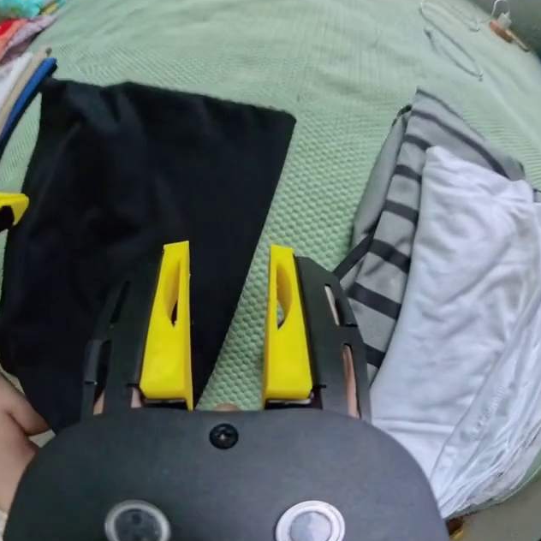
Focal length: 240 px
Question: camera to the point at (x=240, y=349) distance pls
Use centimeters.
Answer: Approx. 18.9cm.

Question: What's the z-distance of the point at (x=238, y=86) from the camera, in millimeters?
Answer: Approx. 197mm.

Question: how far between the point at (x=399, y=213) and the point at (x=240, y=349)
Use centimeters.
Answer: Approx. 16.1cm.

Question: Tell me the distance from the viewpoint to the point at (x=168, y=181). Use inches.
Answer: Approx. 7.3in.

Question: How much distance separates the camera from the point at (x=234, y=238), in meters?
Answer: Approx. 0.187m.

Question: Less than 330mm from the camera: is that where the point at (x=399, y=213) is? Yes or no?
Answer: Yes.

